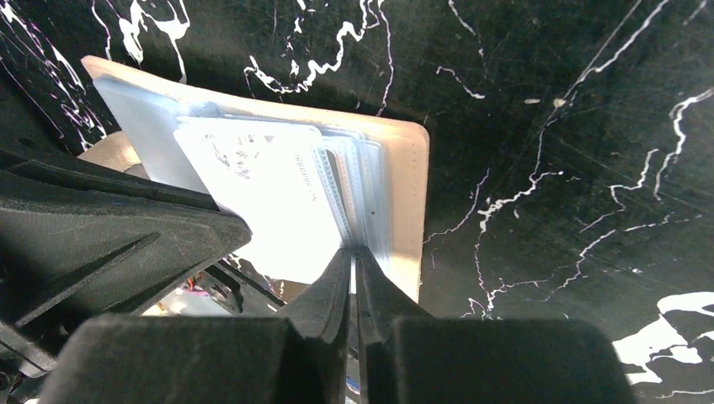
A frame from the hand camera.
What's the depth of pixel (545, 256) in this frame?
Answer:
approximately 11.0 cm
Find the depth of pixel (233, 29).
Answer:
approximately 11.5 cm
What is the depth value of pixel (380, 103)?
Answer:
approximately 10.4 cm
In this image, which is closer: pixel (239, 103) or pixel (594, 264)?
Answer:
pixel (594, 264)
From the camera, how far is pixel (630, 329)?
Answer:
approximately 11.1 cm
Less than 9 cm between the lens and pixel (144, 235)?
Answer:
nope
